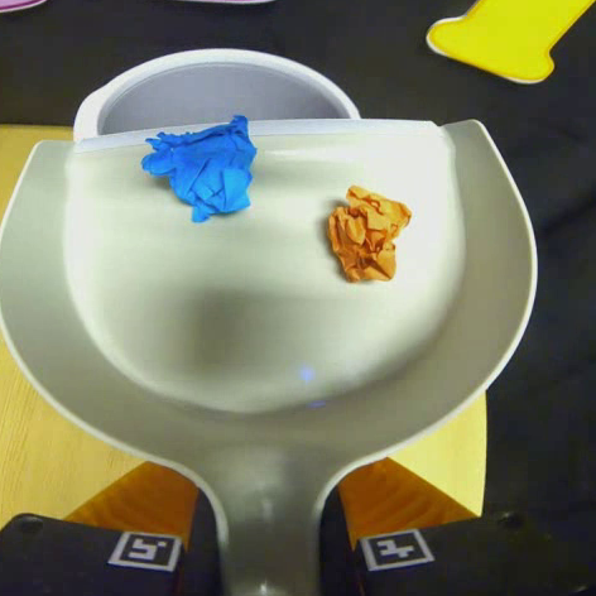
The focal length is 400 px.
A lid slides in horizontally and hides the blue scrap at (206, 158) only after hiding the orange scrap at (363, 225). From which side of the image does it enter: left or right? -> Right.
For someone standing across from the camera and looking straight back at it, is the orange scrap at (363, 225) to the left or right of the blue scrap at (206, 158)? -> Left.
